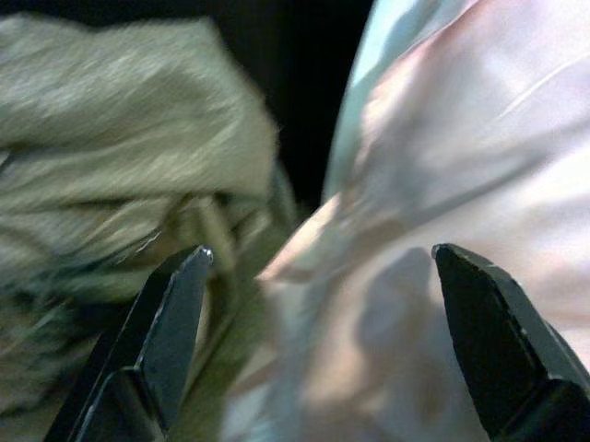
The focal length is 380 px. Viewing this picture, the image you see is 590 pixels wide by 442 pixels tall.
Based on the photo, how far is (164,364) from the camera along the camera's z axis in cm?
7.6

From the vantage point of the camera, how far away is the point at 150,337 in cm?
7.1

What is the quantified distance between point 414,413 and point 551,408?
0.153 ft

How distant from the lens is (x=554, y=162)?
0.133 m

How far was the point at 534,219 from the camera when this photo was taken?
0.121 meters

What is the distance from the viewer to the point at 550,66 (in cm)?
16.1

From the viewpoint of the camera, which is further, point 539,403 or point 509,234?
point 509,234

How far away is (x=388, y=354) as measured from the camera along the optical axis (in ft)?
0.395

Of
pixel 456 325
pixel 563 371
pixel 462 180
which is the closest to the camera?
pixel 563 371

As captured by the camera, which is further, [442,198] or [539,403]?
[442,198]

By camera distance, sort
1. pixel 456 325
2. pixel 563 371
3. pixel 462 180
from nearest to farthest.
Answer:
pixel 563 371 → pixel 456 325 → pixel 462 180

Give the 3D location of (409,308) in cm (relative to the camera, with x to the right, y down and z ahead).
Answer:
(3.7, 2.9, 12.5)

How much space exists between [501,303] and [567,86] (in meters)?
0.123

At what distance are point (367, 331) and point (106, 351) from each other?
0.085 meters

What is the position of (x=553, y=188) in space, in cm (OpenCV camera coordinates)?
(8.6, -1.1, 12.5)

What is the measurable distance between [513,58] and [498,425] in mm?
152

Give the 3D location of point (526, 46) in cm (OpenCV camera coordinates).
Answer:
(10.1, -7.7, 16.5)

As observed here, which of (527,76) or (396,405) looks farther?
(527,76)

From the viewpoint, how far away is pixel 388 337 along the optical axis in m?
0.124

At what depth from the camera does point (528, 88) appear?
158 millimetres

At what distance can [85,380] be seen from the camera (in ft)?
0.211

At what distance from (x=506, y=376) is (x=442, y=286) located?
0.118ft

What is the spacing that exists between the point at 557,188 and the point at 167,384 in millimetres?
131
